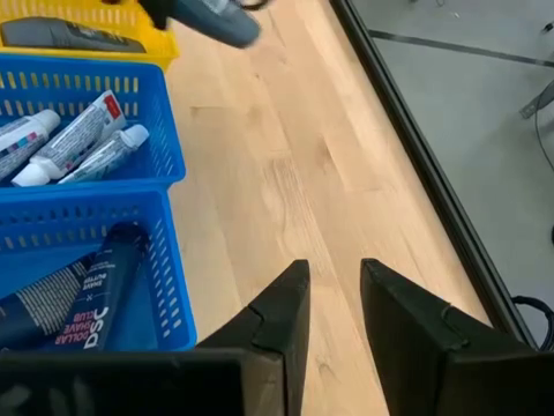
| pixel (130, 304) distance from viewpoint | 269 mm. |
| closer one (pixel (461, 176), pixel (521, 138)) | Pixel (461, 176). |
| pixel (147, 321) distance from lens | 266 mm. |
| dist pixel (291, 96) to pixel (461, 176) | 1733 mm. |
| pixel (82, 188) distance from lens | 240 mm. |
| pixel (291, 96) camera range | 434 mm. |
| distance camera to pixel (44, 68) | 281 mm. |
